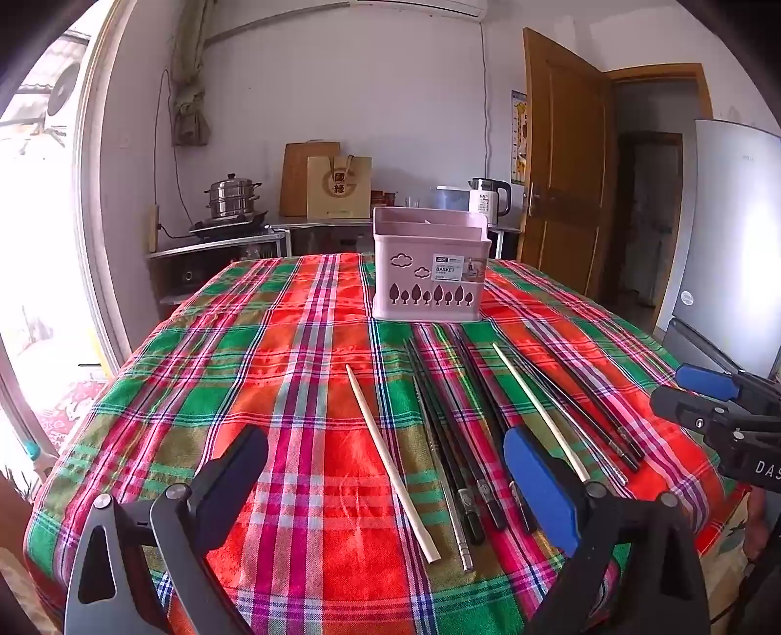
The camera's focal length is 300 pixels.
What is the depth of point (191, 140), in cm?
114.4
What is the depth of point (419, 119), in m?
1.381
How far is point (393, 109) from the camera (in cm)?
133.7
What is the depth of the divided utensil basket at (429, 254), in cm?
37.6
